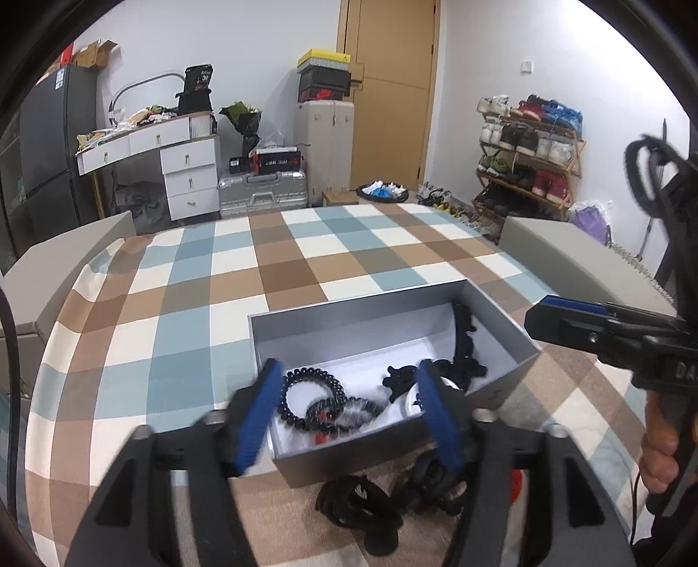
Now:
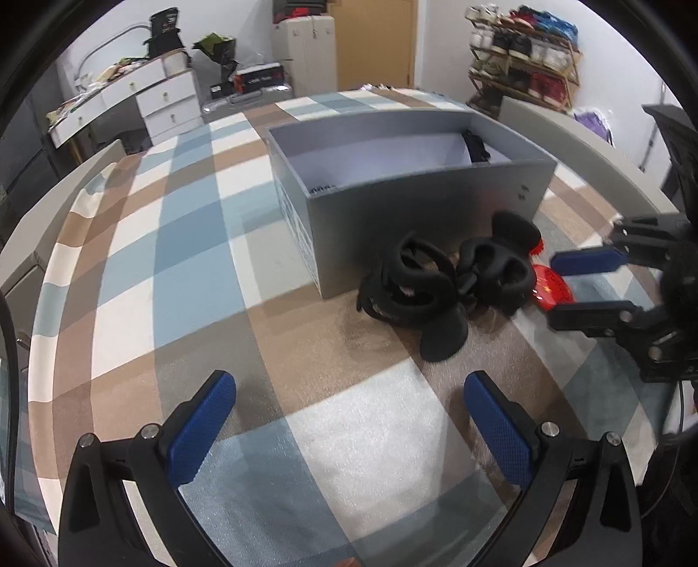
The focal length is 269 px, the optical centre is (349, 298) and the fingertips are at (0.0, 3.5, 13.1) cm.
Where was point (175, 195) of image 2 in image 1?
[170, 319]
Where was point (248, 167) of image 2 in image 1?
[239, 308]
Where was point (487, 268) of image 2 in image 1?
[435, 486]
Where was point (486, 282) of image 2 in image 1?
[431, 498]
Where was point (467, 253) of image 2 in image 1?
[420, 469]
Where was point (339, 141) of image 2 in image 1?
[328, 325]
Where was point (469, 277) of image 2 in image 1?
[414, 496]
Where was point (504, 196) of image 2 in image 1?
[475, 403]
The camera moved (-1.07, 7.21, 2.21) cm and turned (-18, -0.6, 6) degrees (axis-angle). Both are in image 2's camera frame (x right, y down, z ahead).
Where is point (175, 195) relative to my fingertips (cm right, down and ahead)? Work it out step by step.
Match in image 1: (170, 319)
Lens distortion: too large to triangulate
Estimated depth ~ 21.8 cm
Right of the camera ~ -17.7 cm
Down from the camera ~ -10.5 cm
Offset = (right, down, depth) - fingertips = (-17.7, -10.5, 21.8) - (0.0, 3.5, 13.1) = (-17.7, -14.0, 8.7) cm
Between the fingers? no
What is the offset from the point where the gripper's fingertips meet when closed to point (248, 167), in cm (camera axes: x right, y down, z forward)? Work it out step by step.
Match in image 1: (239, 308)
Lens distortion: too large to triangulate
Estimated depth ~ 23.4 cm
Right of the camera ~ -10.2 cm
Down from the camera ~ -13.1 cm
Offset = (right, down, depth) - fingertips = (-10.2, -13.1, 23.4) - (0.0, 3.5, 13.1) = (-10.2, -16.6, 10.3) cm
Between the fingers? no
